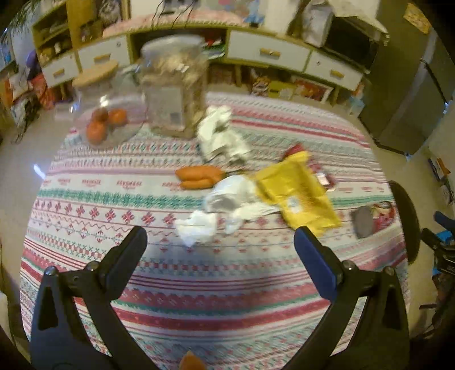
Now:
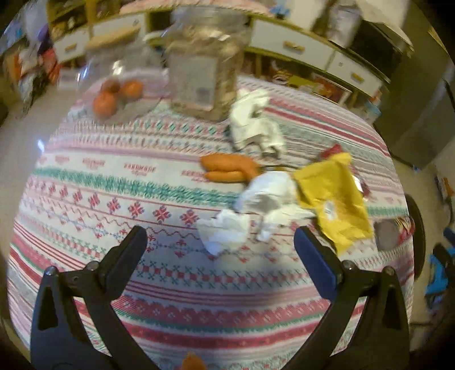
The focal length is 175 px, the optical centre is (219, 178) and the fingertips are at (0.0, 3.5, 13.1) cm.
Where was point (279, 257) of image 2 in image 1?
[248, 247]
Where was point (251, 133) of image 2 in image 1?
[216, 146]
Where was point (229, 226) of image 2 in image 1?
[200, 223]
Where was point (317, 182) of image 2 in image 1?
[276, 181]
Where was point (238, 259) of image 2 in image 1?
[211, 250]
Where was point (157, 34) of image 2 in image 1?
[133, 68]
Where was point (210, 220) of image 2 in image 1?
[185, 220]
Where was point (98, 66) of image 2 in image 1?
[87, 99]
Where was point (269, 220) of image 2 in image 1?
[233, 216]
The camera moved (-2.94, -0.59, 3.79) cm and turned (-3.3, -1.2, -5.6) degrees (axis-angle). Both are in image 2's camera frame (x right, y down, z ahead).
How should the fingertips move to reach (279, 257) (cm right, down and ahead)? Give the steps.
Same point in image 1: (248, 247)
Lens distortion: too large to triangulate
Depth by eye ≈ 15.3 cm
Right of the camera ≈ 5.9 cm
Down from the camera ≈ 7.7 cm
Offset = (right, down, depth) − fingertips = (5.9, 7.7, 15.3) − (0.0, 3.5, 13.1) = (5.9, 4.2, 2.2) cm
Would closing now pinch that exact spot? no
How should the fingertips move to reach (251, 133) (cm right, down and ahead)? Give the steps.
Same point in image 1: (216, 146)
Lens distortion: small
Corrected for the turn = (216, 146) rotated by (3.3, 1.2, 5.6) degrees = (223, 136)
Shift in x = 223 − 251 = -28 px
Pixels from centre = 223 − 219 = 4 px
Depth = (focal length × move right − pixels from centre × move ahead) ÷ shift = (175 × (-2.94) − 4 × 3.79) ÷ (-28) = (-514.5 − 15.16) ÷ (-28) = -529.66 ÷ (-28) = 18.9 cm
Right of the camera ≈ 3.6 cm
Down from the camera ≈ -5.0 cm
Offset = (right, down, depth) − fingertips = (3.6, -5.0, 18.9) − (0.0, 3.5, 13.1) = (3.6, -8.5, 5.8) cm
Would closing now pinch that exact spot? no
